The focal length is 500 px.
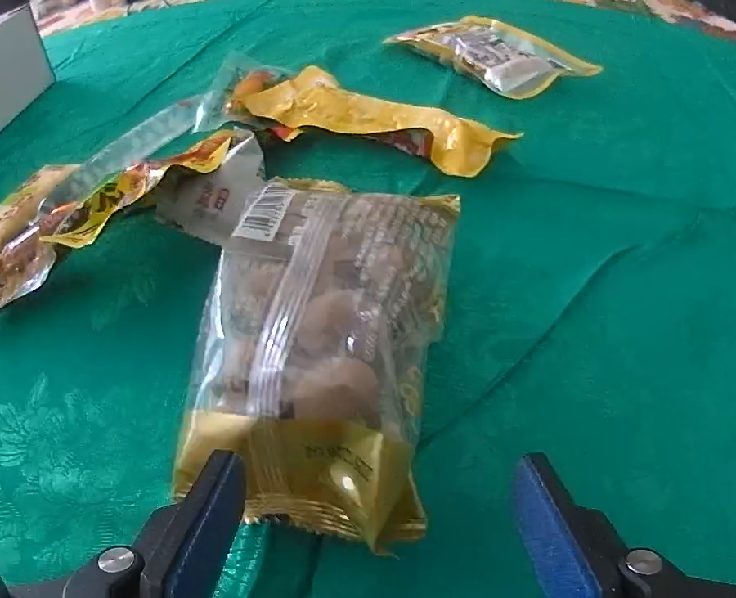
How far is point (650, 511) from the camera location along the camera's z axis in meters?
0.136

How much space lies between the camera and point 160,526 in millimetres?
80

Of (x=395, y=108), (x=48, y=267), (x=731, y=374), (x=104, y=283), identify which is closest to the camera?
(x=731, y=374)

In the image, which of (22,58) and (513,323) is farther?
(22,58)

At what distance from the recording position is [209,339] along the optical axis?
0.445 feet

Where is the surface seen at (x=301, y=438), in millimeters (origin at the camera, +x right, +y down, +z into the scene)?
(-16, 33, 116)

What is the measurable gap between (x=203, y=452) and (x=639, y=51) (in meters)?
0.472

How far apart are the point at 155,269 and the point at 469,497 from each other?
6.77 inches

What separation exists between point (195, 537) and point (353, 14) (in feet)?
1.608

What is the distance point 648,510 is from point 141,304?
0.219 metres

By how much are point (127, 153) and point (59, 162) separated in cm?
8.3

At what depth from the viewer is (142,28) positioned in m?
0.515

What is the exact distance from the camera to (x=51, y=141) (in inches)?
13.40

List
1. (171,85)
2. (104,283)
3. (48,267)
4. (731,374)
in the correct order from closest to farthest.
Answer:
(731,374) < (48,267) < (104,283) < (171,85)

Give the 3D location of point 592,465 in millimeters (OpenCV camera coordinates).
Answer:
(75, 55, 150)

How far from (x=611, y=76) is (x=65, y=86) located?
0.513 metres

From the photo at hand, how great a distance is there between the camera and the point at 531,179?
0.248 m

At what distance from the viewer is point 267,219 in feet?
0.521

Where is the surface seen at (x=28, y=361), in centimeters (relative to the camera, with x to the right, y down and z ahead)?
(-15.8, 2.6, 19.5)

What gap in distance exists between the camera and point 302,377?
0.119 metres

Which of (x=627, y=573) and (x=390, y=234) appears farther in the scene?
(x=390, y=234)

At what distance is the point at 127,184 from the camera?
0.189 meters
